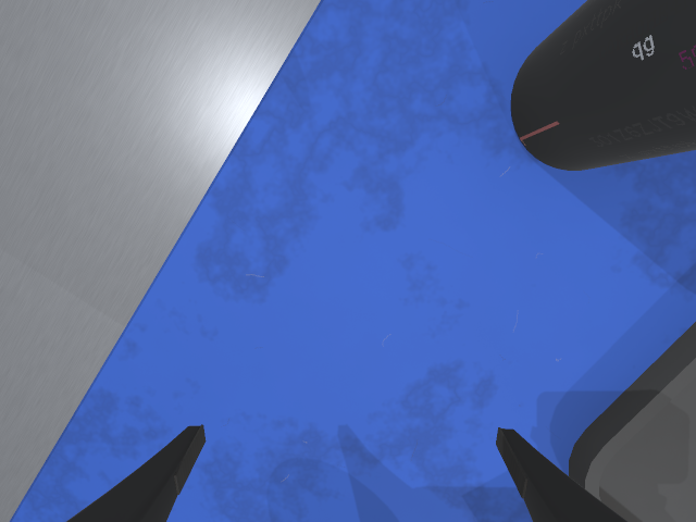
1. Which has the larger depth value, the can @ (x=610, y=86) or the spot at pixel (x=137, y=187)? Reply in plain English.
Measured from the camera, the farther of the can @ (x=610, y=86) and the spot at pixel (x=137, y=187) is the spot at pixel (x=137, y=187).
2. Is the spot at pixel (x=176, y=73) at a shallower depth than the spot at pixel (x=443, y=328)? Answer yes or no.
No.
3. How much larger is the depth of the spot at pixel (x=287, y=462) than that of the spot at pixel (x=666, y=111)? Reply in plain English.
The range offset of the spot at pixel (x=287, y=462) beyond the spot at pixel (x=666, y=111) is 10.9 cm.
